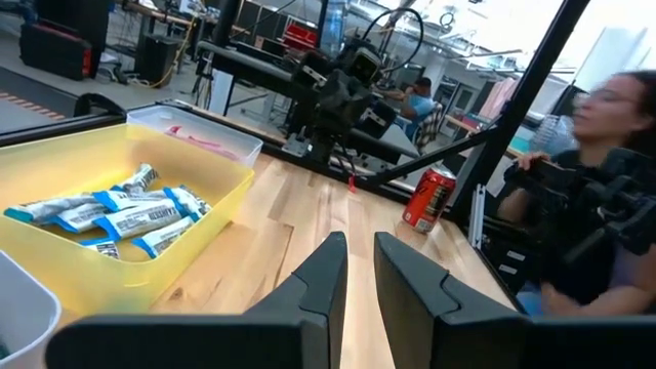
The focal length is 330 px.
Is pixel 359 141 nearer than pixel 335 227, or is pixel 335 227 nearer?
pixel 335 227

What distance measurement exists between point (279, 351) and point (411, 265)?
5.0cm

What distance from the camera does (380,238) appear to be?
100 millimetres

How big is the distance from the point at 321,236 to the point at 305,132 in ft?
1.48

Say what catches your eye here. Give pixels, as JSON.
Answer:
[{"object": "person", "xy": [613, 115]}]

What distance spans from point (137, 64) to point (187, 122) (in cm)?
431.1

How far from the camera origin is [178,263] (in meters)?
0.30

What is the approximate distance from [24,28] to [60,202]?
13.441 ft

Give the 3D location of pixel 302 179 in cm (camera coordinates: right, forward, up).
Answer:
(-5.7, 68.0, 1.6)

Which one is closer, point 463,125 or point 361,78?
point 361,78

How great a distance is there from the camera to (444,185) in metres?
0.61

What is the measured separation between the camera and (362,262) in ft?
1.54

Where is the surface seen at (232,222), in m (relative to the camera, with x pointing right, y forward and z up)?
(-0.131, 0.441, -0.047)

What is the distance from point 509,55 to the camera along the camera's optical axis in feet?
12.53

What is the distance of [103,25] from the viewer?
11.409 feet

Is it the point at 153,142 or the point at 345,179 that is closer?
the point at 153,142

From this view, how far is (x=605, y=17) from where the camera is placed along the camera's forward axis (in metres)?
3.16

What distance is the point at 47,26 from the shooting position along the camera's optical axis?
10.834ft
